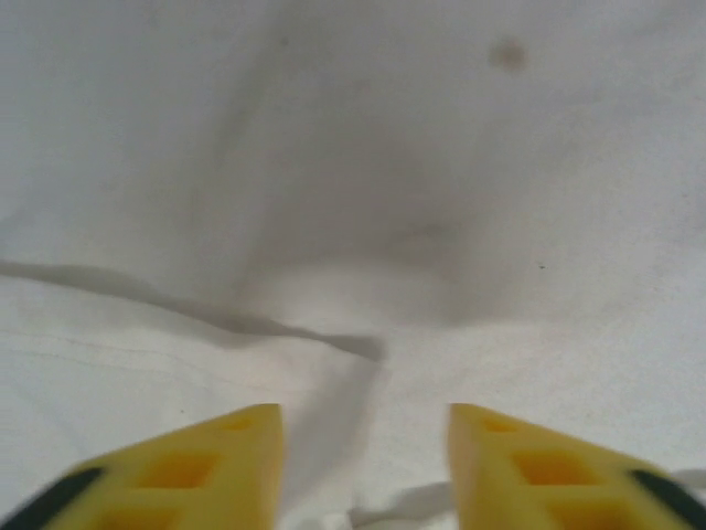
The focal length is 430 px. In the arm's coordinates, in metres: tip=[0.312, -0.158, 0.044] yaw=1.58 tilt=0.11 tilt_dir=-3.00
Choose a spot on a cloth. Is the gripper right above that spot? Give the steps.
Cloth: at (459, 182)
Where the gripper would land: (366, 357)
Gap right in the image ≈ 0.021 m
Gap up in the image ≈ 0.049 m
Image right, in the arm's axes = (cos(yaw), sin(yaw)) = (cos(1.58), sin(1.58)) = (-0.009, 1.000)
Image up, in the arm's axes = (-sin(yaw), cos(yaw)) = (-1.000, -0.009)
Move = gap right * image right + gap up * image up = 0.021 * (-0.009, 1.000) + 0.049 * (-1.000, -0.009) = (-0.049, 0.021) m
Target = tip + move = (0.312, -0.158) + (-0.049, 0.021) = (0.263, -0.137) m
Length of the move = sqrt((-0.049)^2 + 0.021^2) = 0.053 m
Lined up (within 0.02 m)? 0.053 >= 0.02, so no
